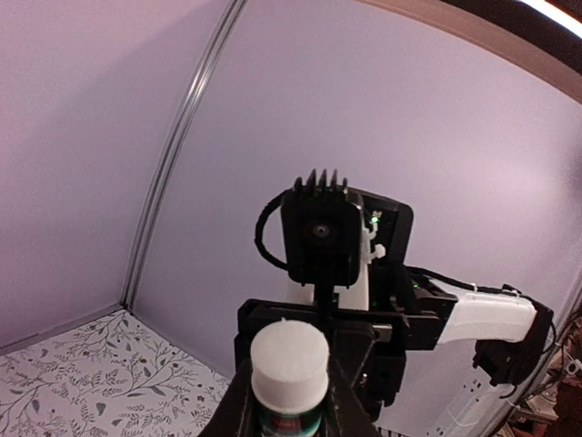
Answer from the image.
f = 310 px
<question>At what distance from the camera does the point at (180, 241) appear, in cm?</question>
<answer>72.2cm</answer>
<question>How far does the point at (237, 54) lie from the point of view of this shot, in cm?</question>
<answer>67.7cm</answer>
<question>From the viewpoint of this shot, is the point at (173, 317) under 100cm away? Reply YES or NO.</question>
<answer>YES</answer>
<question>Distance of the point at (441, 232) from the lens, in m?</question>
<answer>0.583m</answer>
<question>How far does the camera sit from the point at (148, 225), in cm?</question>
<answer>73.0cm</answer>
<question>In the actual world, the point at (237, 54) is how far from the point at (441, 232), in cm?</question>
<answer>61.6cm</answer>
